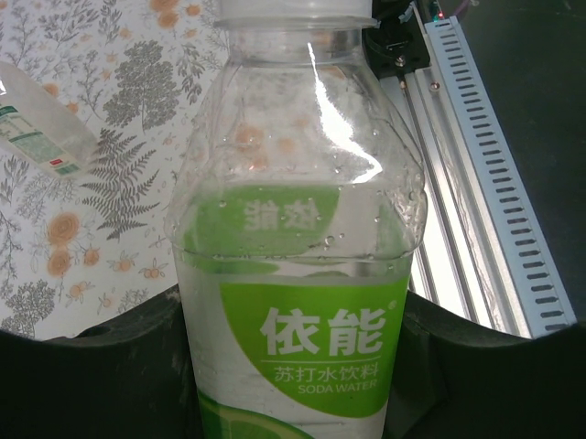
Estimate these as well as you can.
Q: Give me the width of the green label at column 322, row 342, please. No need to be exact.
A: 34 millimeters
Q: Measure the straight-line distance from the bottle at column 296, row 221 to the green label at column 322, row 342. No need to be exact.
A: 27 millimeters
